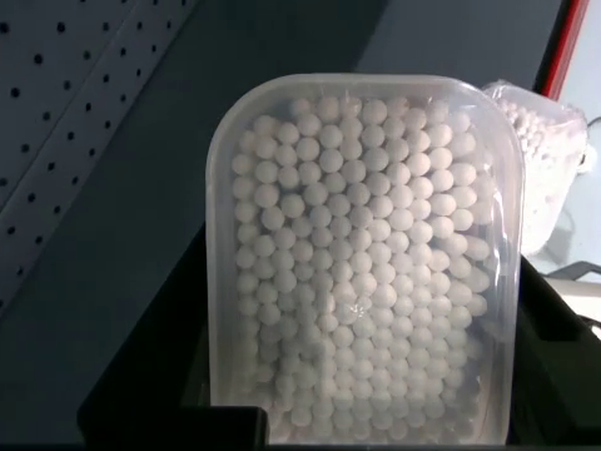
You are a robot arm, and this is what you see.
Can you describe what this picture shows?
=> A clear plastic container packed with white round-tipped sticks that look like cotton swabs is seen close up, with a similar container behind it and a panel dotted with holes off to the left.
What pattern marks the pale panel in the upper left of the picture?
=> Rows of small dark holes
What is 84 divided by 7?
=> 84 divided by 7 is 12.
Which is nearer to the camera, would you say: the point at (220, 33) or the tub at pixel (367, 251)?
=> the tub at pixel (367, 251)
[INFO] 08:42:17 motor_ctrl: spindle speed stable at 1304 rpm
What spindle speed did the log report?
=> The log reported a spindle speed of 1304 rpm.
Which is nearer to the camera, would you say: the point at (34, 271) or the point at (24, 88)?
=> the point at (24, 88)
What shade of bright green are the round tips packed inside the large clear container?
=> The round tips aren't green; they are white.
